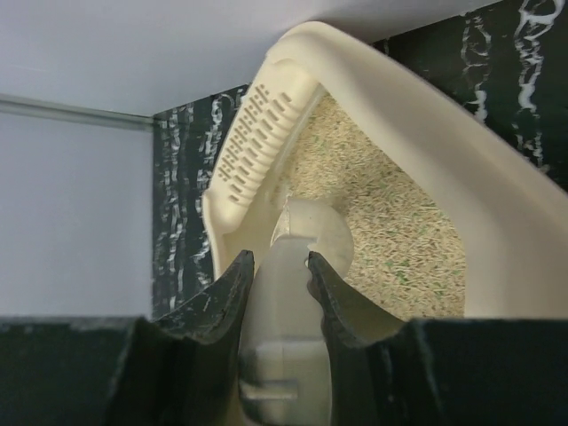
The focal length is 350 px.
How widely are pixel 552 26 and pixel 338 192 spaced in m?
0.220

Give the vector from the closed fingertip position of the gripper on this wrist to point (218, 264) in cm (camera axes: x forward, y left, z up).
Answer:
(22.9, 7.3, -3.2)

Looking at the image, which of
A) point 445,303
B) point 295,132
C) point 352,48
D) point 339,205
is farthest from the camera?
point 295,132

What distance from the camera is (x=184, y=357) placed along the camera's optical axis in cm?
4.5

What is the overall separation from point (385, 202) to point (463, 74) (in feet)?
0.428

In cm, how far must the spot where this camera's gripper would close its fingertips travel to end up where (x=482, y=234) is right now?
9.1

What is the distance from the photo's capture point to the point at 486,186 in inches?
7.05

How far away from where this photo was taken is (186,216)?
0.676m

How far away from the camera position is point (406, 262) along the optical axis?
1.072 ft

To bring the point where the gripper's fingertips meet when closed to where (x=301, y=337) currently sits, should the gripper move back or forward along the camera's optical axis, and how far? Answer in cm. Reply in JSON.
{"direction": "back", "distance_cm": 4.5}

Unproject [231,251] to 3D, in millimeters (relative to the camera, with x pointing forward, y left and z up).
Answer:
(399, 64, -40)

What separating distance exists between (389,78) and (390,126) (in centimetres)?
6.3

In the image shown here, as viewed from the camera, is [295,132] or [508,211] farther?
[295,132]

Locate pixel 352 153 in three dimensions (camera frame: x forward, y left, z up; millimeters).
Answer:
(374, -70, 67)

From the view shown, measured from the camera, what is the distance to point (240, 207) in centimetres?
40.6

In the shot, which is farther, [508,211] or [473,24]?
[473,24]

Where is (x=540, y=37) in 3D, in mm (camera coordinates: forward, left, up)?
(258, -190, 134)

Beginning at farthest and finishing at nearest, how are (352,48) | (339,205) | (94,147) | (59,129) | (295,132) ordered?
(94,147), (59,129), (295,132), (339,205), (352,48)

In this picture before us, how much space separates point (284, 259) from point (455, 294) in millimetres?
215

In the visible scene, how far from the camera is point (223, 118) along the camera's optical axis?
57.5 centimetres

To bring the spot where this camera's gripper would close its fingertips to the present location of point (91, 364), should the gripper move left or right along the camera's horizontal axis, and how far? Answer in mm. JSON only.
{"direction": "left", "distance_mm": 16}

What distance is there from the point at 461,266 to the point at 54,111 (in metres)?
0.762

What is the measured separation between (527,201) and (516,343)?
7.34 inches

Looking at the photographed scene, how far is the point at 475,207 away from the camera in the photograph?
6.47 inches

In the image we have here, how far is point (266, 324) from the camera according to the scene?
10.9 centimetres

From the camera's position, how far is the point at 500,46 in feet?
0.910

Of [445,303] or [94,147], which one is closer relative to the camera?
[445,303]
